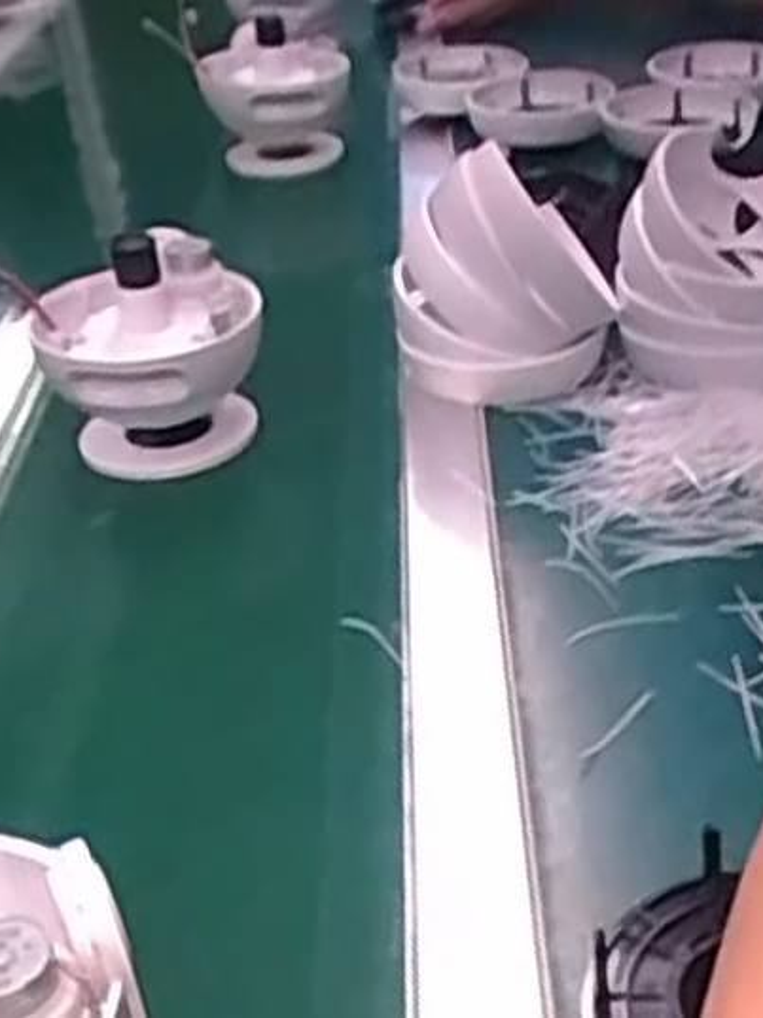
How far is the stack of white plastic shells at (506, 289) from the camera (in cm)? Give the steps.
Edge pixels: (494, 141), (494, 405)
Physical size ≈ 15.6 cm
Size in the image = 405 − 141 = 264 px
Focal length ≈ 1500 px
Depth = focal length × physical size ÷ size in the image = 1500 × 15.6 ÷ 264 = 88.6 cm
